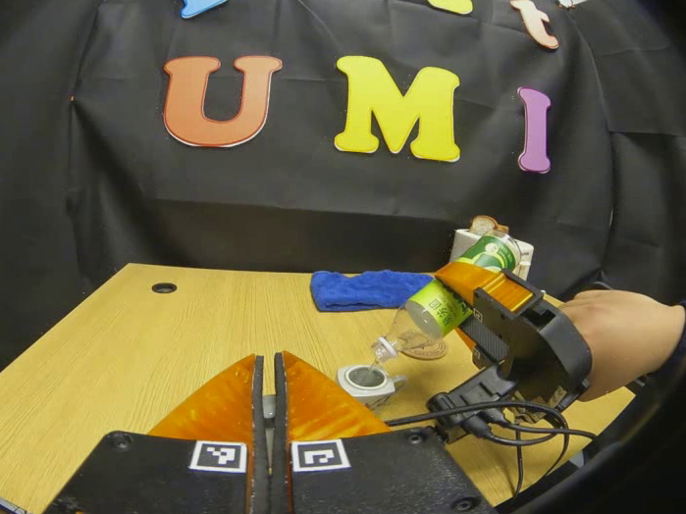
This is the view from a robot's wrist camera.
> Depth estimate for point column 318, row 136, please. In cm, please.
71.6 cm
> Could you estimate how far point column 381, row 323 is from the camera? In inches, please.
22.7 in
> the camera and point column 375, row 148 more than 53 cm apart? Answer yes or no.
yes
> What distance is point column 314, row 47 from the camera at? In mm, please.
664 mm
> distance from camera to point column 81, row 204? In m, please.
0.602 m
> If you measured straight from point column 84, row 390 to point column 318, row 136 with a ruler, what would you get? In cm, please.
74.3 cm
